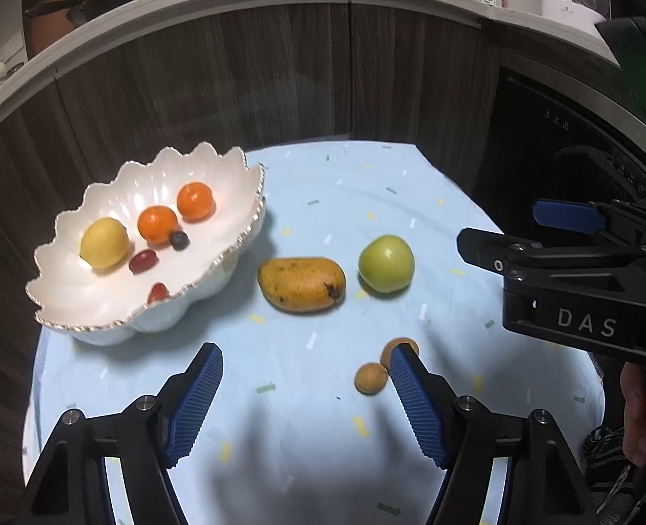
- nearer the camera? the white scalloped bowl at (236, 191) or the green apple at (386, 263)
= green apple
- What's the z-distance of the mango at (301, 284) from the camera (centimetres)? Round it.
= 21
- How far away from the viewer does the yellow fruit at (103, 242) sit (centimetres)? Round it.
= 23
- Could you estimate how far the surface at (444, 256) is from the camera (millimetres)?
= 264
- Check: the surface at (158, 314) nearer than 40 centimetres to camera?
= yes
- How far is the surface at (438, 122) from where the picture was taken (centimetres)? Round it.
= 62
